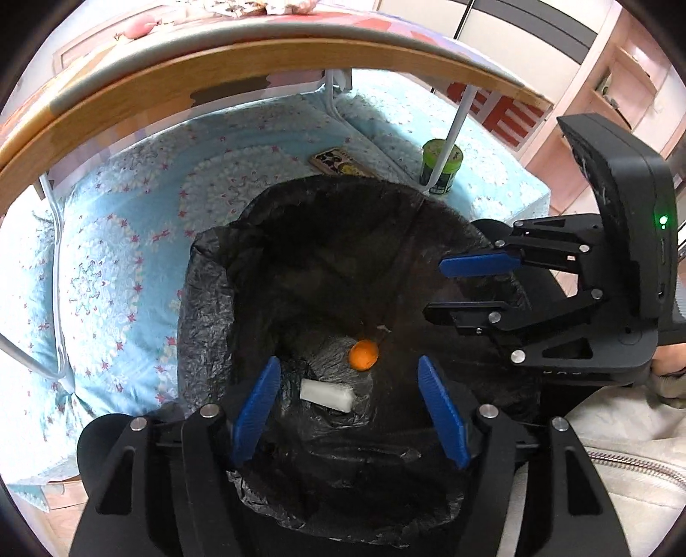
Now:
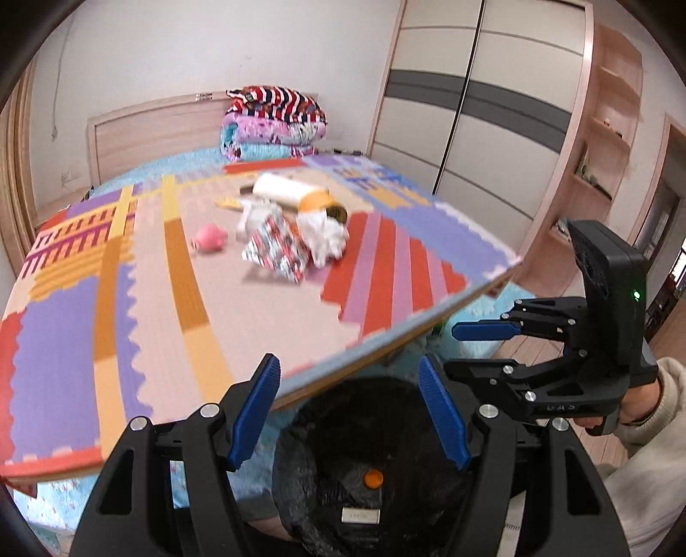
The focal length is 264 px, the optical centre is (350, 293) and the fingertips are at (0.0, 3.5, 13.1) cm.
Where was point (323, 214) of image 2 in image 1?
out of view
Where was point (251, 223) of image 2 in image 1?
[192, 9]
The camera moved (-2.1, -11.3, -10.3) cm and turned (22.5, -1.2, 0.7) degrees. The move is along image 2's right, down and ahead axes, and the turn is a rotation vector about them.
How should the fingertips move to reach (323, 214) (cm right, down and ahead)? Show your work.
Same point in image 1: out of view, so can't triangulate
Depth by eye ≈ 26.4 cm
Right of the camera ≈ -2.8 cm
Down from the camera ≈ -8.2 cm
Offset = (right, down, depth) − fingertips = (-2.8, -8.2, 26.4) − (0.0, 3.5, 13.1) = (-2.8, -11.7, 13.3) cm
Between the fingers? no
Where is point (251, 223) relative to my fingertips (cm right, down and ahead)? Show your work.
Same point in image 1: (192, 9)
Lens distortion: too large to triangulate
Depth by eye ≈ 27.1 cm
Right of the camera ≈ -10.9 cm
Down from the camera ≈ -7.7 cm
Offset = (right, down, depth) − fingertips = (-10.9, -7.7, 27.1) − (0.0, 3.5, 13.1) = (-10.9, -11.2, 14.0) cm
Between the fingers? no
